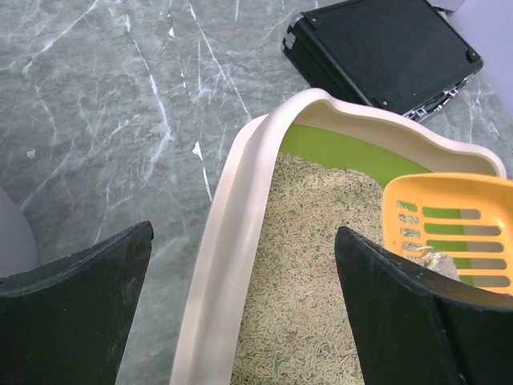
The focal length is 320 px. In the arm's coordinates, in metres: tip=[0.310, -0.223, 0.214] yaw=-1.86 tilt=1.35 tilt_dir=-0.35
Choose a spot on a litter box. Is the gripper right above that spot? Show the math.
Litter box: pixel (325, 130)
Going straight down, the gripper lands at: (210, 273)
Offset right in the picture ≈ 0.114 m
Offset up in the picture ≈ 0.165 m
Picture right, in the arm's axes = (cos(yaw), sin(yaw)) = (cos(-1.86), sin(-1.86)) = (-0.285, -0.958)
Picture up, in the arm's axes = (-sin(yaw), cos(yaw)) = (0.958, -0.285)
Move = offset right × picture right + offset up × picture up = 0.114 × (-0.285, -0.958) + 0.165 × (0.958, -0.285) = (0.126, -0.156) m
New position = tip + move = (0.310, -0.223) + (0.126, -0.156) = (0.436, -0.379) m
Length of the move = √(0.126² + (-0.156)²) = 0.201 m
Lined up (within 0.02 m)? 0.201 ≥ 0.02, so no
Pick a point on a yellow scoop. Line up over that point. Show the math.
Yellow scoop: pixel (457, 212)
Going straight down, the gripper lands at: (210, 273)
Offset right in the picture ≈ 0.146 m
Offset up in the picture ≈ 0.032 m
Picture right, in the arm's axes = (cos(yaw), sin(yaw)) = (cos(-1.86), sin(-1.86)) = (-0.285, -0.958)
Picture up, in the arm's axes = (-sin(yaw), cos(yaw)) = (0.958, -0.285)
Move = offset right × picture right + offset up × picture up = 0.146 × (-0.285, -0.958) + 0.032 × (0.958, -0.285) = (-0.011, -0.149) m
New position = tip + move = (0.310, -0.223) + (-0.011, -0.149) = (0.299, -0.372) m
Length of the move = √((-0.011)² + (-0.149)²) = 0.149 m
Lined up before the move (within 0.02 m)? 0.149 ≥ 0.02, so no
